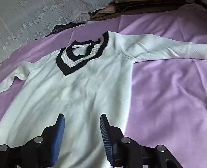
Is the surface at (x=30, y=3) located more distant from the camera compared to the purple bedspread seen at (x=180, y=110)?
Yes

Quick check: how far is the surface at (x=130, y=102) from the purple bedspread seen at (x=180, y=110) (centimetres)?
9.1 cm

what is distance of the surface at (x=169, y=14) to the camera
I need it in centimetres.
41.2 cm

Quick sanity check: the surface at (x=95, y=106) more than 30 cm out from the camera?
No

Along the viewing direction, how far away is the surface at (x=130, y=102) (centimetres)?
20.9 cm

